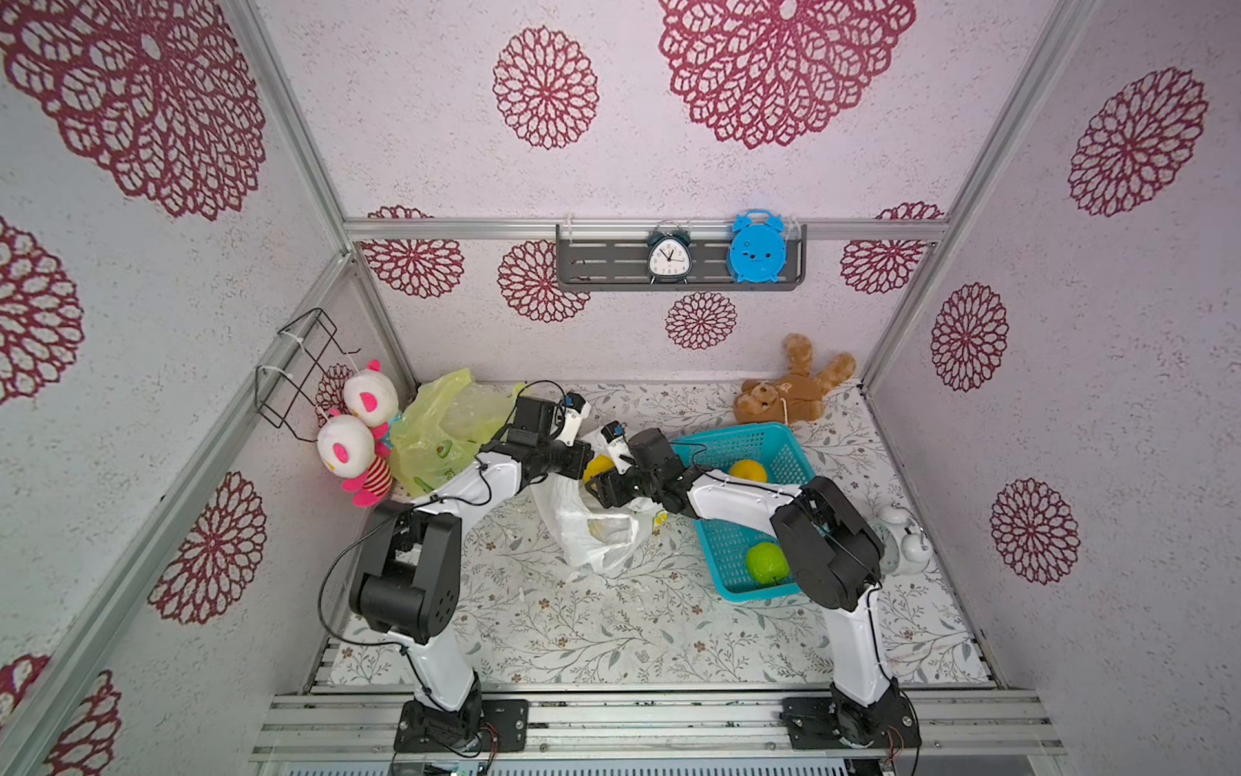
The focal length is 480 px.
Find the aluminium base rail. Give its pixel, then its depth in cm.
(991, 723), 77.2 cm
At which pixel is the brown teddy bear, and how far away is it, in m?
(798, 396), 1.110 m
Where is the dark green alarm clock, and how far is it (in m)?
(670, 257), 0.919 m
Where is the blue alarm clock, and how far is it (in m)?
(758, 243), 0.917 m
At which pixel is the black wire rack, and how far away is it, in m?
(287, 385), 0.765 m
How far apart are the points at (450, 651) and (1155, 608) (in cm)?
90.1
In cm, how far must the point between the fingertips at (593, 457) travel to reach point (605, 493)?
9.5
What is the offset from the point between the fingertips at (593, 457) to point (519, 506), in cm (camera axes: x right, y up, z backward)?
-15.9, -10.6, -6.9
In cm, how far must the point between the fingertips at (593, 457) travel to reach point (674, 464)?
21.1
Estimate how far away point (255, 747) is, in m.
0.746
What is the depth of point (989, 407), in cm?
88.7
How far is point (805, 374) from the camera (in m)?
1.162
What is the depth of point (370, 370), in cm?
98.1
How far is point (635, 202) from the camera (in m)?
0.926
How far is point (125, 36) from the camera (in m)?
0.547
